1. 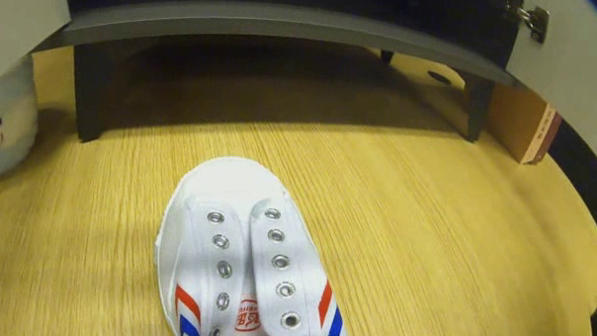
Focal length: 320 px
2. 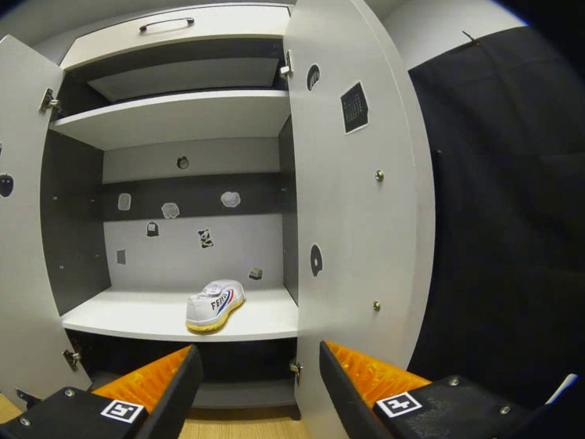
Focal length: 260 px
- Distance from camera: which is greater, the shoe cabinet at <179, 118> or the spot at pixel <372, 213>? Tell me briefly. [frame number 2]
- Looks like the shoe cabinet at <179, 118>.
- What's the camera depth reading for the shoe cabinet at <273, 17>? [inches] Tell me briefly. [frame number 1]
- The camera is 8.2 in from the shoe cabinet at <273, 17>.
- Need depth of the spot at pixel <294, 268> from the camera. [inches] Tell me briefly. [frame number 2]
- The depth is 20.4 in.
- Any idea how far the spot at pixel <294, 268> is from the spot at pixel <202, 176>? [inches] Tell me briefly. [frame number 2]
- Close to 13.8 in.
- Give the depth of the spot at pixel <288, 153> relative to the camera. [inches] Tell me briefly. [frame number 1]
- 11.0 in, roughly.
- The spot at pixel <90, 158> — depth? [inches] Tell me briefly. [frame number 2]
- 18.2 in, roughly.
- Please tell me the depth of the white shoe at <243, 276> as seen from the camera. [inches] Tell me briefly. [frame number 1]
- Looks like 5.6 in.
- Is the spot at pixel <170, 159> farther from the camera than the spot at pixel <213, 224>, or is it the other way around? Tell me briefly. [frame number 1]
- The spot at pixel <170, 159> is the more distant one.
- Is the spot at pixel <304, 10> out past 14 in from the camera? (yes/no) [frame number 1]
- no
